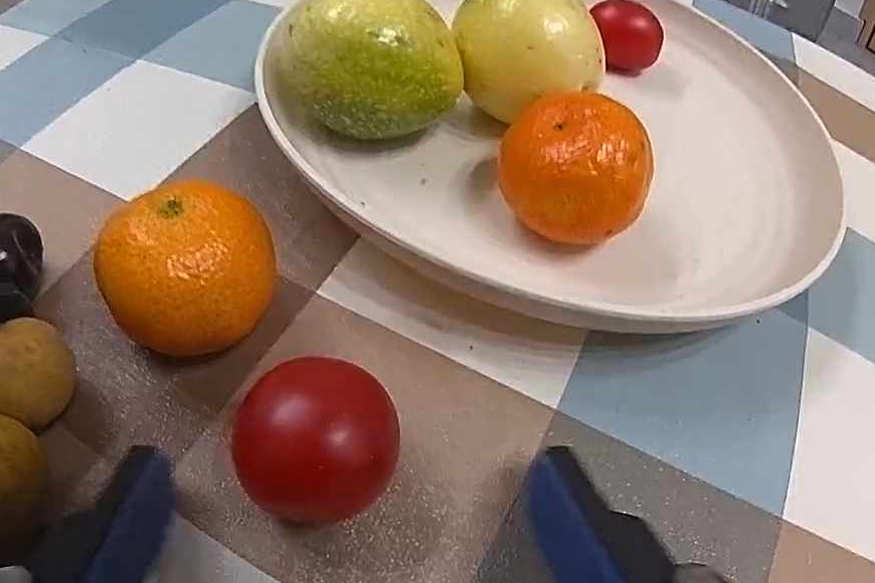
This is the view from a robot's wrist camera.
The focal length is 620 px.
**Judging by the image, how wide do you think the red tomato is? I need it in cm. A rough figure will do. Say it as you would aloud.**
Three centimetres.

**Where along the depth axis is the red tomato, counting from the camera? I need it in cm. A rough figure will do. Say it as you would aloud.**
Ten centimetres.

